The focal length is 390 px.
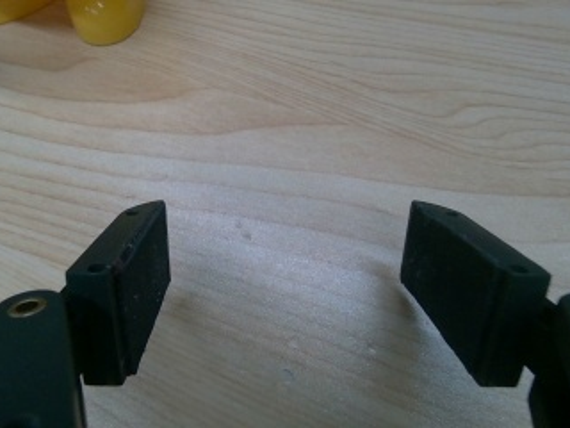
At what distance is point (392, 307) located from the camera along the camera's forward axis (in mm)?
108

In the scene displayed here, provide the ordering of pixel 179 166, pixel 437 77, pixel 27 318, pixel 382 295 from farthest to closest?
pixel 437 77 → pixel 179 166 → pixel 382 295 → pixel 27 318

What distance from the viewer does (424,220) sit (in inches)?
3.49

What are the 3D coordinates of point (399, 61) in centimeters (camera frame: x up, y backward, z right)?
(6.1, -15.9, 4.6)

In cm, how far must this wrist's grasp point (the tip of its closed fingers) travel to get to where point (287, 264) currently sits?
0.6

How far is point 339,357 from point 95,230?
82 millimetres

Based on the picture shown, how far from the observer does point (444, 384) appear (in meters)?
0.10

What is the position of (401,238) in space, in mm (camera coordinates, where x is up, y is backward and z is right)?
(-7, -119, 35)

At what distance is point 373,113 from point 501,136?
0.144 ft

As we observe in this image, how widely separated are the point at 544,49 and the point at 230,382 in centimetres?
17.4

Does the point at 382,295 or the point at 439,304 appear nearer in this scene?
the point at 439,304

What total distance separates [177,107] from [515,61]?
0.439ft

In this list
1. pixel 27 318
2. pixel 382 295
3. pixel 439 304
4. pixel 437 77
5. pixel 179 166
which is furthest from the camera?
pixel 437 77

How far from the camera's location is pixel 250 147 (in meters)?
0.14

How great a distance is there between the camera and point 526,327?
71 mm

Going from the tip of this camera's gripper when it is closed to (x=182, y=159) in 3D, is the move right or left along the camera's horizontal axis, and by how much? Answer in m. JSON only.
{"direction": "left", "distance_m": 0.035}

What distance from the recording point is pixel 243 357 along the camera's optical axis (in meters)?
0.10

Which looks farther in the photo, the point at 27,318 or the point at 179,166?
the point at 179,166

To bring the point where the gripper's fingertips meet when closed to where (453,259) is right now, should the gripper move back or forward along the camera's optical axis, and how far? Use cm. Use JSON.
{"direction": "back", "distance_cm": 3.3}

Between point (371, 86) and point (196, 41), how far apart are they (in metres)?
0.08

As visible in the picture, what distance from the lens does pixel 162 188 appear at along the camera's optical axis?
0.13 metres

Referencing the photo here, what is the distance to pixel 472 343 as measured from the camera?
7.5 centimetres

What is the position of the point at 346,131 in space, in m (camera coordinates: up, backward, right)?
(0.029, -0.140, 0.021)

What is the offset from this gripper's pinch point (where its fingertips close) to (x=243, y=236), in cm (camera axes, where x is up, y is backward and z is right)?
(0.2, -0.5, -1.3)

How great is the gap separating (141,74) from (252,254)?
9.3 centimetres

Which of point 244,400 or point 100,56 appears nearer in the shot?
point 244,400

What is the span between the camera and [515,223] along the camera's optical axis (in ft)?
0.40
